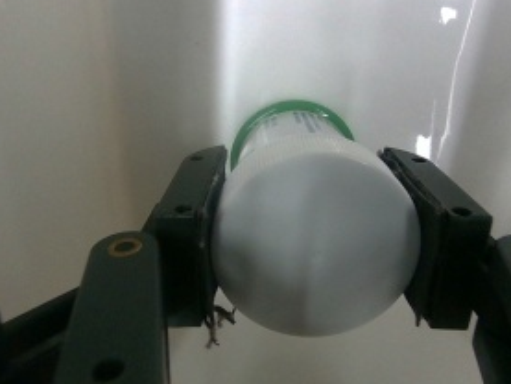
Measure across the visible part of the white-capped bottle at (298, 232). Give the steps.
True span ~ 4.0 cm
Edge pixels: (230, 300), (375, 156)
Span in the image = sqrt((375 - 230)**2 + (300 - 156)**2) = 204 px
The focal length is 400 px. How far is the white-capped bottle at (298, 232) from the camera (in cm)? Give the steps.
Depth = focal length * true span / span in the image = 400 * 4.0 / 204 = 7.8 cm
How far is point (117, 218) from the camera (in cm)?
14.1
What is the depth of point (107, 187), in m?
0.136
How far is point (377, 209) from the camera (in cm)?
7.6
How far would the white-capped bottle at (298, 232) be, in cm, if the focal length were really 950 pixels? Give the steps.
Depth = focal length * true span / span in the image = 950 * 4.0 / 204 = 18.6 cm
